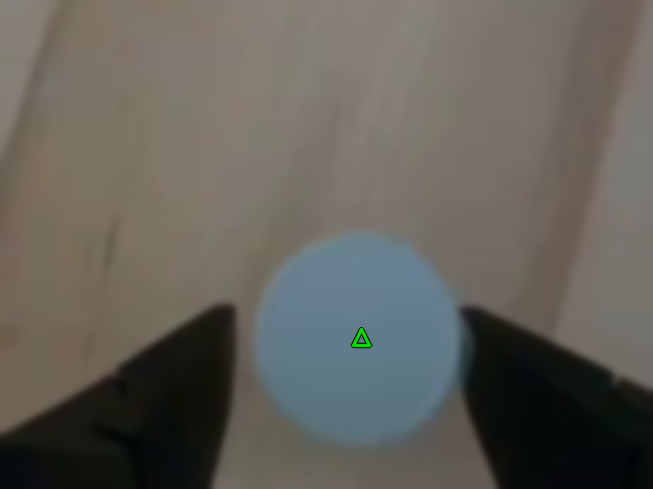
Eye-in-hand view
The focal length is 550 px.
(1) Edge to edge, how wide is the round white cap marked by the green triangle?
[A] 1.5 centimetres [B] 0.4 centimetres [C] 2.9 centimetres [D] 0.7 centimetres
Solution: [C] 2.9 centimetres
